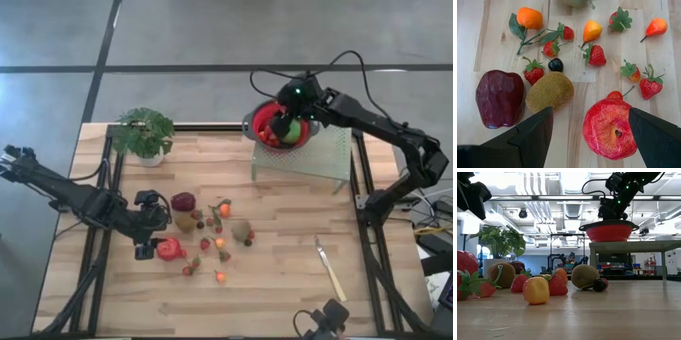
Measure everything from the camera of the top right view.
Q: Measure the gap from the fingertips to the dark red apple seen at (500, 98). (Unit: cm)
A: 15.0 centimetres
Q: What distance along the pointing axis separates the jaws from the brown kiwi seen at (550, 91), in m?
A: 0.100 metres
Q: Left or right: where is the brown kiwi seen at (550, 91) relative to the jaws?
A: left
